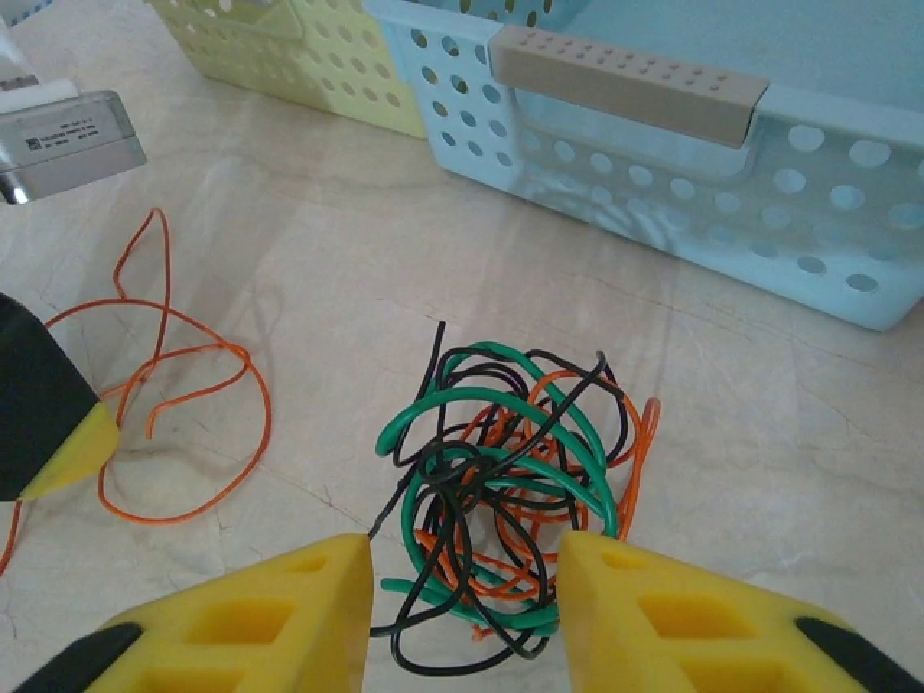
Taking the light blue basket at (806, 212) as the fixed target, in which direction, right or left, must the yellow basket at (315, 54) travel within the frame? right
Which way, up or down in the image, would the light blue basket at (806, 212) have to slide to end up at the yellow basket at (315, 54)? up
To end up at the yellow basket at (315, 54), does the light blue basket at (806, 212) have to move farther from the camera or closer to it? farther
